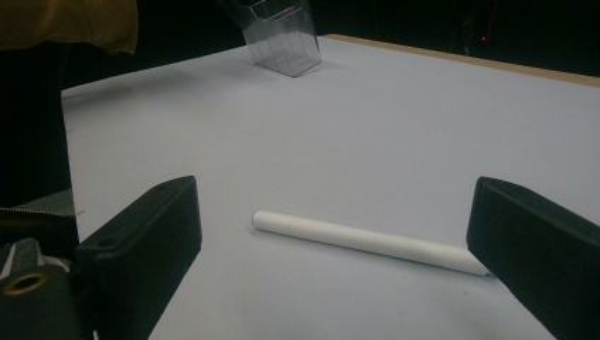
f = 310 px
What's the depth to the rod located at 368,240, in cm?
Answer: 18 cm
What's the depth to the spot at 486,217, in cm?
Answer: 9 cm
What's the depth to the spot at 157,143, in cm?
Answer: 32 cm
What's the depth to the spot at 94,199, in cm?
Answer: 25 cm
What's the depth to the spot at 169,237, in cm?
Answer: 7 cm
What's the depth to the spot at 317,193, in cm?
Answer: 23 cm
